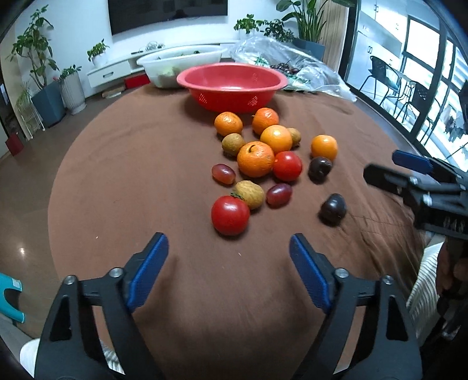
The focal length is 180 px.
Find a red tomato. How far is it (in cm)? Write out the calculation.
Position in the image: (230, 211)
Opposite edges: (224, 234), (234, 197)
Apparent size = √((234 - 224)² + (234 - 197)²) = 38 px
Actual size ≈ 3.2 cm
Depth = focal length × actual size / apparent size = 180 × 3.2 / 38 = 15.2 cm
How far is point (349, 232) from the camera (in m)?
0.15
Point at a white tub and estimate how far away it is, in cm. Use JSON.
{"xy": [163, 66], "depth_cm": 30.3}
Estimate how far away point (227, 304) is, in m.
0.12
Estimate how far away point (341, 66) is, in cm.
180.8
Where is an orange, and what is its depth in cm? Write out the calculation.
Position in the image: (256, 157)
Opposite edges: (238, 164), (274, 154)
Apparent size = √((274 - 238)² + (164 - 154)²) = 37 px
Actual size ≈ 3.9 cm
Depth = focal length × actual size / apparent size = 180 × 3.9 / 37 = 19.0 cm
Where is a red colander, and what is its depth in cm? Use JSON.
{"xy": [239, 78], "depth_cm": 34.5}
